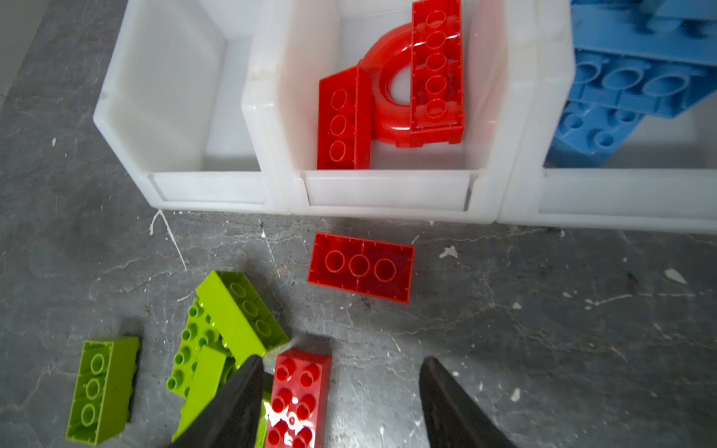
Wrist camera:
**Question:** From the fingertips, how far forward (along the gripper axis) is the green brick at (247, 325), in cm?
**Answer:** About 5.2 centimetres along the axis.

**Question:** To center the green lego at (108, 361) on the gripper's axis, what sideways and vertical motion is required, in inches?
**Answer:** To line the gripper up with the green lego at (108, 361) in its own frame, it should move 7.1 inches to the left and 3.6 inches down.

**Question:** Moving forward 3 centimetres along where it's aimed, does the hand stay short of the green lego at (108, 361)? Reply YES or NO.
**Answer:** YES

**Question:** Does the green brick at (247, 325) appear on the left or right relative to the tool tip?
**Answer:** Left.

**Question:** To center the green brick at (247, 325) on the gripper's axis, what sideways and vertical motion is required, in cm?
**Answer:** Go 5.8 centimetres to the left and 3.7 centimetres down.

